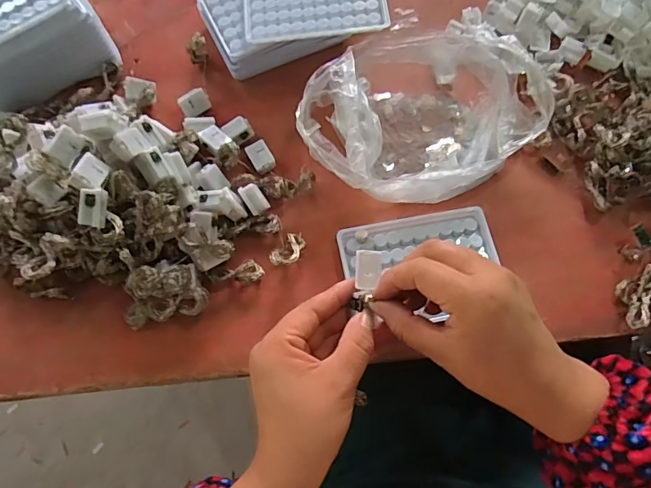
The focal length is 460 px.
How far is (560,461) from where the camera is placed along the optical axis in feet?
0.892

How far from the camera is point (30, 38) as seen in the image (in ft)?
1.384

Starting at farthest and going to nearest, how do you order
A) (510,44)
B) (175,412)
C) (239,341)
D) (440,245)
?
(175,412) > (510,44) > (239,341) > (440,245)

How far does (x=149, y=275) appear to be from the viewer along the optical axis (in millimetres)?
352

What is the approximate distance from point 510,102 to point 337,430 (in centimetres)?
32.1

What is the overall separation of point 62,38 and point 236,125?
0.565 ft

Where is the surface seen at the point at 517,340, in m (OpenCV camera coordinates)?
(0.110, 0.056, 0.252)

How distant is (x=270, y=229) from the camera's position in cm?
41.0

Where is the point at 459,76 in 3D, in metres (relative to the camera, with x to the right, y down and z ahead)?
(0.133, -0.164, 0.453)

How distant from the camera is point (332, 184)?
1.396 feet

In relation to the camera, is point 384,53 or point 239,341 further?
point 384,53

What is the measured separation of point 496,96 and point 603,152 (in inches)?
4.22

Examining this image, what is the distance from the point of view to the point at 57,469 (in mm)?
818

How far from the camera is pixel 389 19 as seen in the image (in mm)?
419

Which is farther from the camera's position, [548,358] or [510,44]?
[510,44]

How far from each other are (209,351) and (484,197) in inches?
10.97

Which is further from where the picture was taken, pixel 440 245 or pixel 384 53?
pixel 384 53

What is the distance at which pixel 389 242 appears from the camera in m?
0.391

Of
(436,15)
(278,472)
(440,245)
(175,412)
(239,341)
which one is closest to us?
(278,472)

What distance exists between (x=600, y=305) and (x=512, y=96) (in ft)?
0.655

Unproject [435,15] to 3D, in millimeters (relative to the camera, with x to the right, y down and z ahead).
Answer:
(120, -244, 500)

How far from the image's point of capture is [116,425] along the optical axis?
2.746ft

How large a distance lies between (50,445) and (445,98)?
88.3 cm
